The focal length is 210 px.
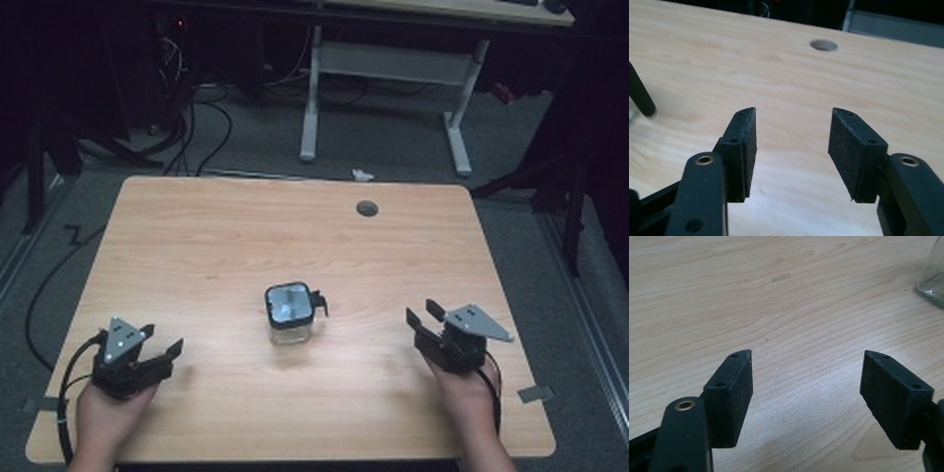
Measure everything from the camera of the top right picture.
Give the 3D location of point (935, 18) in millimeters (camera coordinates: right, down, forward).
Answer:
(912, -613, 1346)

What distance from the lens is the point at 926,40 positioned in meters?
1.42

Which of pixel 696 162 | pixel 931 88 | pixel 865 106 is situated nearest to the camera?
pixel 696 162

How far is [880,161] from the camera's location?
7.5 centimetres

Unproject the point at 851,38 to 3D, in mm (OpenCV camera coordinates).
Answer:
(122, -151, 413)

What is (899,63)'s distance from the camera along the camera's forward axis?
0.35 m

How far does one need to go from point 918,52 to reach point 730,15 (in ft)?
1.28

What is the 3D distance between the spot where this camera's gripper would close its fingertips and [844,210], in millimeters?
91

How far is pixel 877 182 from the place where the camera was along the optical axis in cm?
7.6

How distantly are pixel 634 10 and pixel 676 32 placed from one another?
0.618ft

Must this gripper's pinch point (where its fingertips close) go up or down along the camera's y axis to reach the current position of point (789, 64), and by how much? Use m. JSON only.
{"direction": "up", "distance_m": 0.088}

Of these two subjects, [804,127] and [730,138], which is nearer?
[730,138]

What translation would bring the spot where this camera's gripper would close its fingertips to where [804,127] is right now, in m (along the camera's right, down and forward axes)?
(0.015, 0.003, 0.114)

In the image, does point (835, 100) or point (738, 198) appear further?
point (835, 100)

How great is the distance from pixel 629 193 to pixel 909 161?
84 mm

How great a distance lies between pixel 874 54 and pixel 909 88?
0.10 m

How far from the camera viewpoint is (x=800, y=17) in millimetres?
1565

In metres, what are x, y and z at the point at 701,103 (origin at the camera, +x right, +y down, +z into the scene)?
(-0.099, -0.017, 0.244)

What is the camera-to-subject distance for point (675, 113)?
0.23m

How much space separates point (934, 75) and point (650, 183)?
386 mm

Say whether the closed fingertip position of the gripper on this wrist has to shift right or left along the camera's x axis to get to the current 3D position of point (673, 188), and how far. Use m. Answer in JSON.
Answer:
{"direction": "left", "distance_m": 0.040}

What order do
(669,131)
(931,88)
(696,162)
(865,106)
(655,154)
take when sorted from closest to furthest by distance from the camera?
(696,162)
(655,154)
(669,131)
(865,106)
(931,88)

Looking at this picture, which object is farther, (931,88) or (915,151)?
(931,88)

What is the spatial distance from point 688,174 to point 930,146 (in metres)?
0.23

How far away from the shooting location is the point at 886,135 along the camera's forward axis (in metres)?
0.23

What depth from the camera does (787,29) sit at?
429 mm

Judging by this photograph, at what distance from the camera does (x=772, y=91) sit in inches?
10.61
